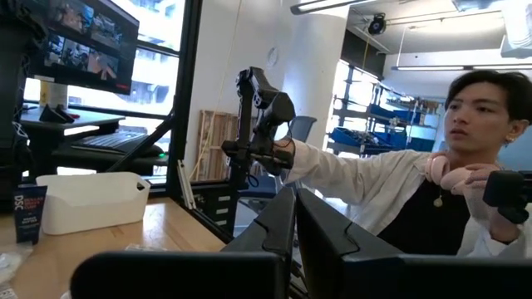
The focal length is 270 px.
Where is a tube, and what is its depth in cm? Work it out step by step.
Location: (30, 195)
Edge pixels: (25, 242), (31, 186)
Size in the image = √((31 - 25)² + (242 - 186)²) = 56 px
Actual size ≈ 9.6 cm
Distance from the camera = focal length × actual size / size in the image = 270 × 9.6 / 56 = 46.3 cm
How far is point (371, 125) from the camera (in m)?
3.918
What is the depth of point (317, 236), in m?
0.073
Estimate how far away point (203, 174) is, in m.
3.567
